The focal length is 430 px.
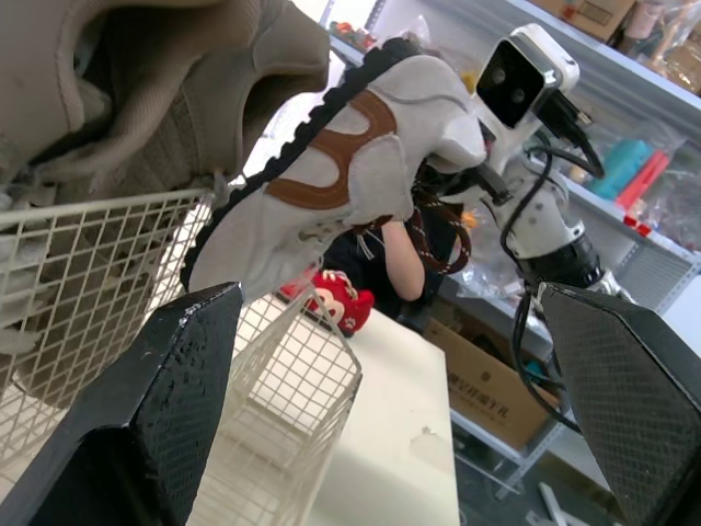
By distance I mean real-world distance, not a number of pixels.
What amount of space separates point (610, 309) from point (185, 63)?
0.16 meters

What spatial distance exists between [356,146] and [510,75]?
0.13 metres

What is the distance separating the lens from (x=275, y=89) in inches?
9.78

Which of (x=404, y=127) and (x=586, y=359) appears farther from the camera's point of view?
(x=404, y=127)

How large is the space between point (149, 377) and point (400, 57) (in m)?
0.17

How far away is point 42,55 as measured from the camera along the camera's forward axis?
0.11 m

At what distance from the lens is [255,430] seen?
368mm

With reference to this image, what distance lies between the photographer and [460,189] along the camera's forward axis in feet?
0.93

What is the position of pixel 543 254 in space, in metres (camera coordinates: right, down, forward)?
(0.155, -0.004, 0.348)

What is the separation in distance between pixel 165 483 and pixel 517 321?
38.1 cm

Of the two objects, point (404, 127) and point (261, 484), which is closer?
point (404, 127)

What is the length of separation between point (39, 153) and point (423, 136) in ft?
0.47

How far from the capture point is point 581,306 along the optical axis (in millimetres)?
85

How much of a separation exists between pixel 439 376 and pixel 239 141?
544 mm

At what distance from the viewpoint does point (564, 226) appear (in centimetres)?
33.8

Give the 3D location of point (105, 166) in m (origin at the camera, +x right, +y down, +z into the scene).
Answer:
(-0.085, -0.032, 0.149)

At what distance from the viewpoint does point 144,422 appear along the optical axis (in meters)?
0.06

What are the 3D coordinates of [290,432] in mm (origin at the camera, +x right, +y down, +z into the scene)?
(-54, 155, 389)

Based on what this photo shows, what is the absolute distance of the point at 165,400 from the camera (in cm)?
6.3

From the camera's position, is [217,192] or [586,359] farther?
[217,192]

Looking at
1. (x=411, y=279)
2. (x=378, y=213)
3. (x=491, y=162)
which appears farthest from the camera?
(x=411, y=279)

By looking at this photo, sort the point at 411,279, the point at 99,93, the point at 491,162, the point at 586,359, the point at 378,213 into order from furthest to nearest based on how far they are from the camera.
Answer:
the point at 411,279 → the point at 491,162 → the point at 378,213 → the point at 99,93 → the point at 586,359

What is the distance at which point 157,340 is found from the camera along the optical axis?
0.07 m
